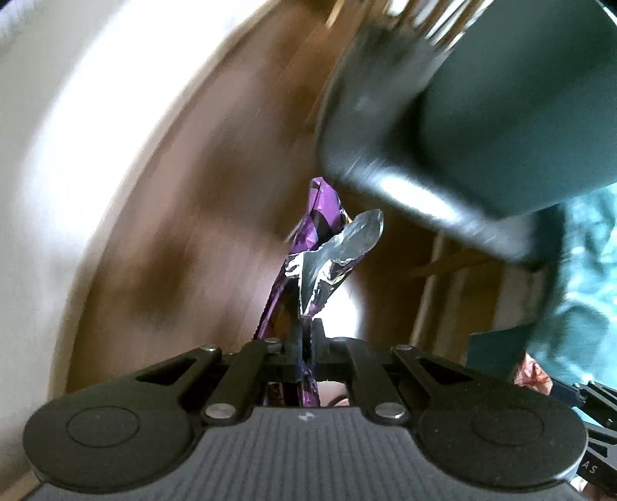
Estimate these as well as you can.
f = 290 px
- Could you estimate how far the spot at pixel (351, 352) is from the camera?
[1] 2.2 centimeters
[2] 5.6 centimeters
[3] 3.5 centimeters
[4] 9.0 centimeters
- 4
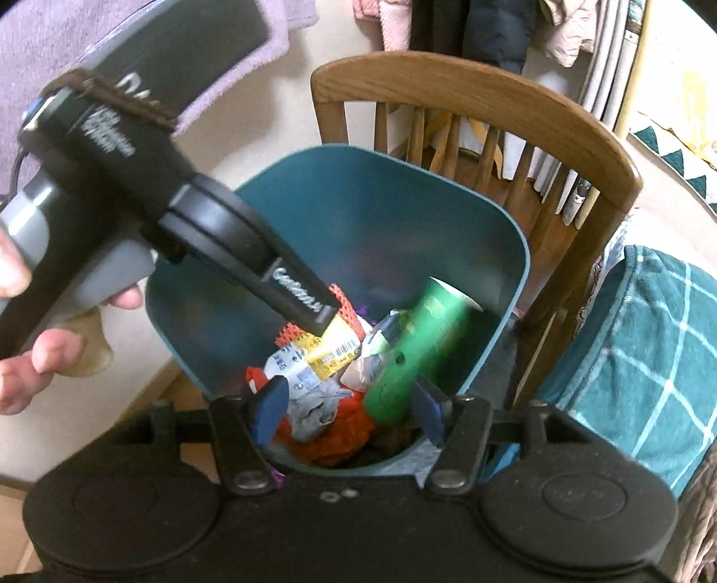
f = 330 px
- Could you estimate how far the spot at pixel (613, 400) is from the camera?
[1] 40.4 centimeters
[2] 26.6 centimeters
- 2
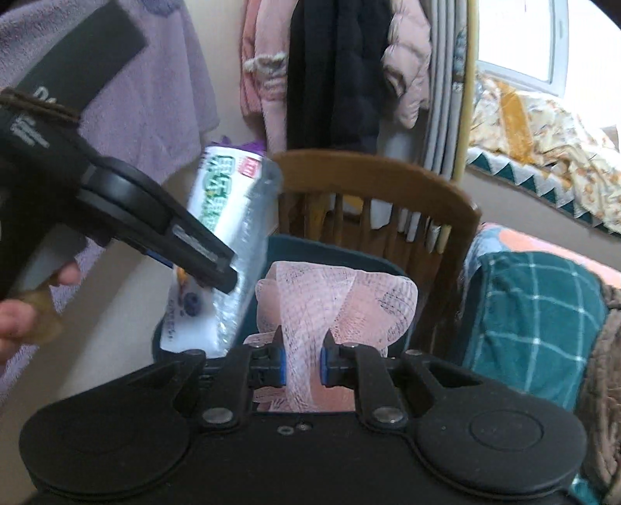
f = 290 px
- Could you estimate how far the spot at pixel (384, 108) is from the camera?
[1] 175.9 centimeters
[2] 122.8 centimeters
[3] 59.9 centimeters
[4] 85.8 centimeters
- 4
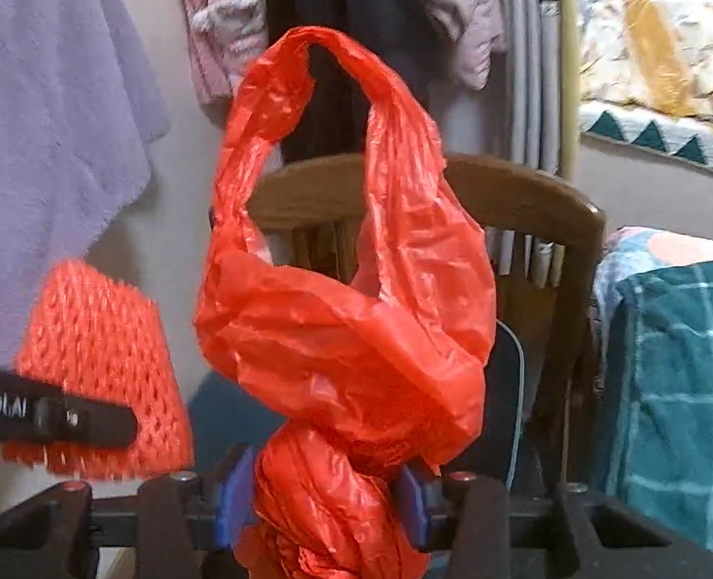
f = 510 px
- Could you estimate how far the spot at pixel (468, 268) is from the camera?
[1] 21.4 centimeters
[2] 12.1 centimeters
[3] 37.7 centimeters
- 2
